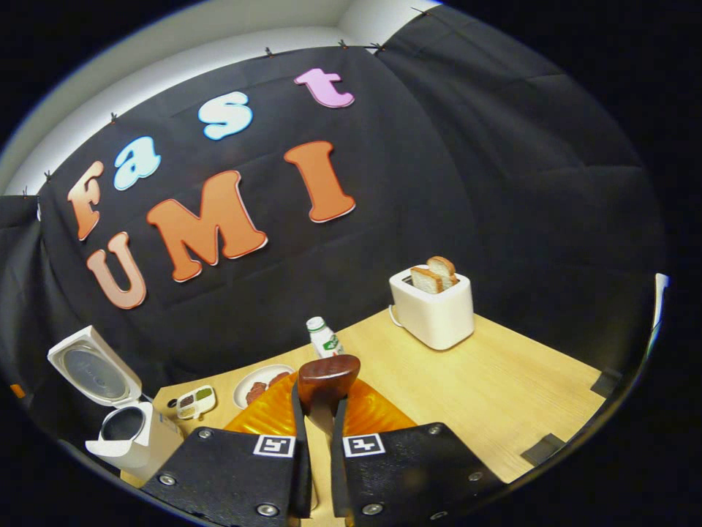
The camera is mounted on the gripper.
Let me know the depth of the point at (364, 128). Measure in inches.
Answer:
About 28.8 inches.
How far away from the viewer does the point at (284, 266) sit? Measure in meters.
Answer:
0.746 meters or so.
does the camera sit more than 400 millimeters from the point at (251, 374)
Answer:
Yes.
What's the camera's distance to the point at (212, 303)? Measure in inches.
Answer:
27.5 inches.
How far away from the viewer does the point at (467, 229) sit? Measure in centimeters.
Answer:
Its depth is about 91.2 centimeters.
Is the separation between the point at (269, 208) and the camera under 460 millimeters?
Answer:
No.
